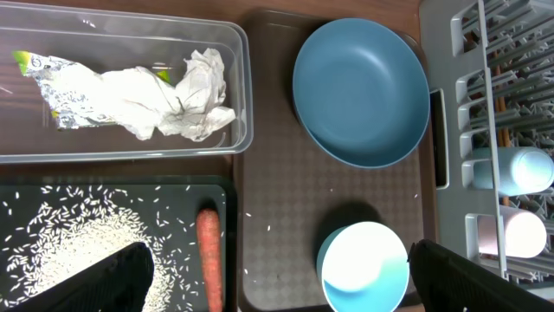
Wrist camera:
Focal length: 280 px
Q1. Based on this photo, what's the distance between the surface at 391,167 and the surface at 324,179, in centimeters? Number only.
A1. 11.3

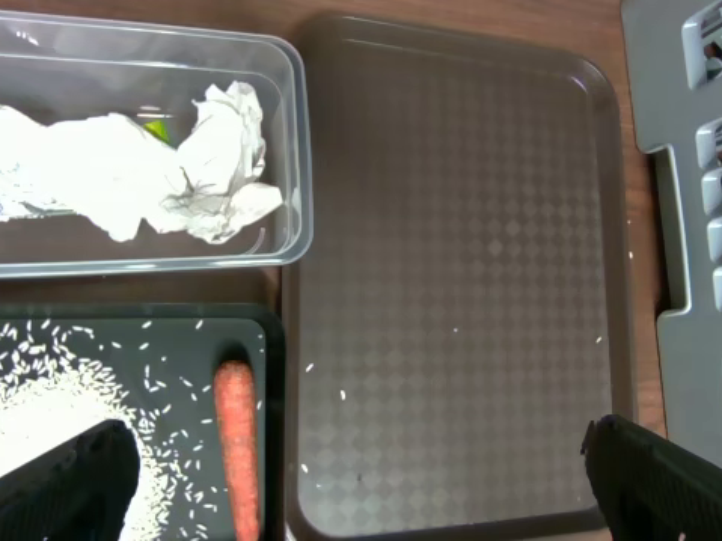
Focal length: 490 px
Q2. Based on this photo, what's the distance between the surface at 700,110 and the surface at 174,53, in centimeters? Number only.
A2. 41.5

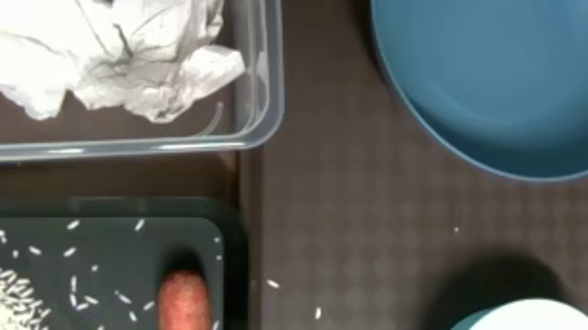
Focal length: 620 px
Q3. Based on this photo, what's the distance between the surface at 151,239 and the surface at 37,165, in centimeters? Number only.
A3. 7.3

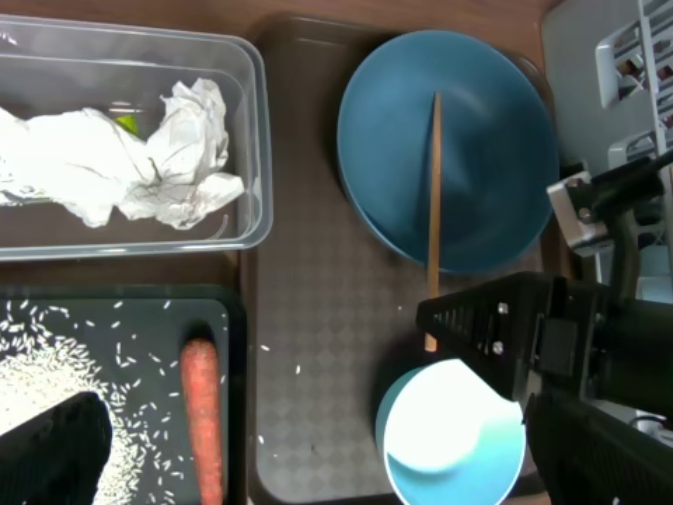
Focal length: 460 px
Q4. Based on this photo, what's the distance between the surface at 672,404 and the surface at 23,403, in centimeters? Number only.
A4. 38.7

